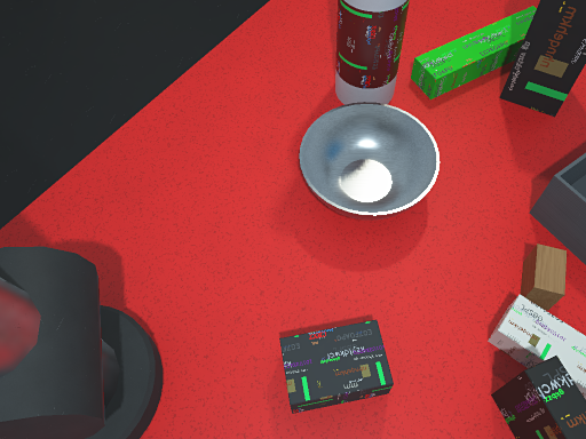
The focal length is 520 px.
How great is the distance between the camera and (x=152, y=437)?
0.472 metres

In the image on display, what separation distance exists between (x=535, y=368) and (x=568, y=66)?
1.156ft

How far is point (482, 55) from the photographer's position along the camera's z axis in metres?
0.631

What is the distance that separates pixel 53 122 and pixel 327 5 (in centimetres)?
107.0

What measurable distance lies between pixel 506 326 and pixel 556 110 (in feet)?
0.990

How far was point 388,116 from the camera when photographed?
58.5 centimetres

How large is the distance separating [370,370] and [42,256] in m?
0.272

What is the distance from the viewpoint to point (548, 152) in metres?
0.599

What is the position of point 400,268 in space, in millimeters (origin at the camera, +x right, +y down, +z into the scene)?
(111, 50, 538)

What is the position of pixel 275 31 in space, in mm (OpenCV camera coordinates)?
(-25, -264, 722)

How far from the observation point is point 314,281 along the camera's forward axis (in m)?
0.535

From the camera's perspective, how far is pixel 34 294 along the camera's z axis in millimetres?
362

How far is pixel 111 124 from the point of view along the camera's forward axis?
4.945ft

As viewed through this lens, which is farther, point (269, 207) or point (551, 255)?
point (269, 207)

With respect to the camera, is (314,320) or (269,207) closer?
(314,320)

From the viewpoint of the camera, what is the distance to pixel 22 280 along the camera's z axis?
0.364 m

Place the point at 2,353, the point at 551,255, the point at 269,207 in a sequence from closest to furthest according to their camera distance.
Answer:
the point at 2,353, the point at 551,255, the point at 269,207
